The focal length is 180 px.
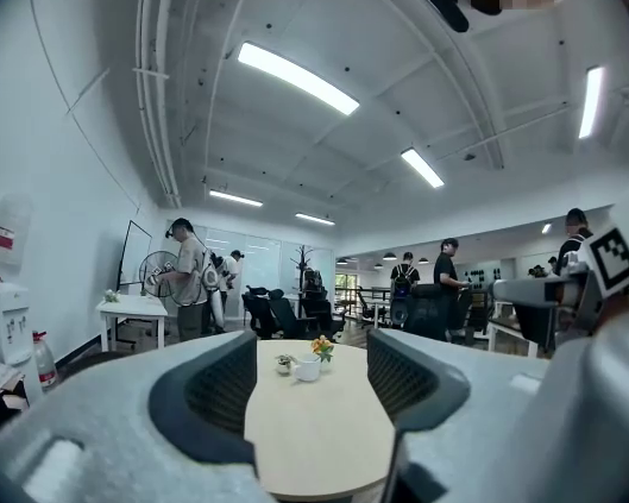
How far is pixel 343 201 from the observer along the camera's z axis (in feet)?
18.483

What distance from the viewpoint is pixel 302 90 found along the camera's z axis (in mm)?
2085

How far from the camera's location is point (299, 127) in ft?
9.333

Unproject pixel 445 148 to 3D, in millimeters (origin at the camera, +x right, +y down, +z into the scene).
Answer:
(2541, -2009, 2730)

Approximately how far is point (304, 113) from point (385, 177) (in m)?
2.589

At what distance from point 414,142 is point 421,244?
8.323ft

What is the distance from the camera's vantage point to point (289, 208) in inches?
228.10

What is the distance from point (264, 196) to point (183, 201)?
2.273 m

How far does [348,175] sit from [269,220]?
2.698 metres

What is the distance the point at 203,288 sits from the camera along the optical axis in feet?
5.507

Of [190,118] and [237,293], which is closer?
[190,118]

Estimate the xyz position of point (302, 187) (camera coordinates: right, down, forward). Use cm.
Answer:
(-33.7, -180.7, 487.1)

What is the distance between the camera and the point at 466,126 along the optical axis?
2.060 meters

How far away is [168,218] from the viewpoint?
3.850 metres

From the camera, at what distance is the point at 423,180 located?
3.967 m

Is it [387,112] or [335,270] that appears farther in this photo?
[335,270]

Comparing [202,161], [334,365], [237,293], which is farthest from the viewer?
[237,293]

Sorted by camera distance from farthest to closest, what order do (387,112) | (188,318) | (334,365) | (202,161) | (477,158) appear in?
(202,161) > (477,158) > (387,112) > (188,318) > (334,365)

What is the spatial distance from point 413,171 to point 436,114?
68.27 inches

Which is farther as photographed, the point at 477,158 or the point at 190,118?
the point at 477,158

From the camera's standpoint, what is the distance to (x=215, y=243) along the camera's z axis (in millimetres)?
4487

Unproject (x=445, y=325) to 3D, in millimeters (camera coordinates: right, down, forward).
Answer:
(1478, 848, 1695)

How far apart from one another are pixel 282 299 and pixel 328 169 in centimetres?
315.2
